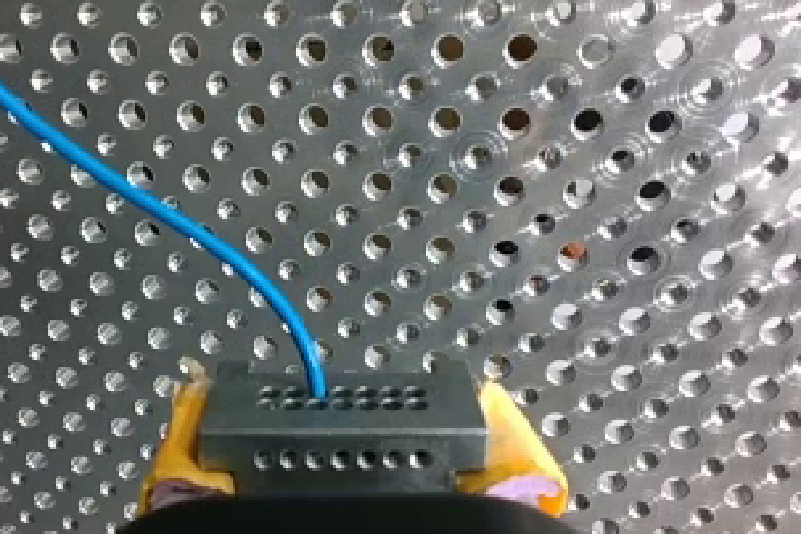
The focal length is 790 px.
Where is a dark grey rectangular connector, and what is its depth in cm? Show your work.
Pixel: (384, 437)
Opposite edges: (202, 428), (485, 428)
Apparent size = 485 - 202 = 283 px
Actual size ≈ 4.0 cm
Depth = focal length · actual size / apparent size = 790 · 4.0 / 283 = 11.2 cm
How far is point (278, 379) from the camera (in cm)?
12.4
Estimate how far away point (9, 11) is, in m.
0.25
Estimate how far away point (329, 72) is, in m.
0.24
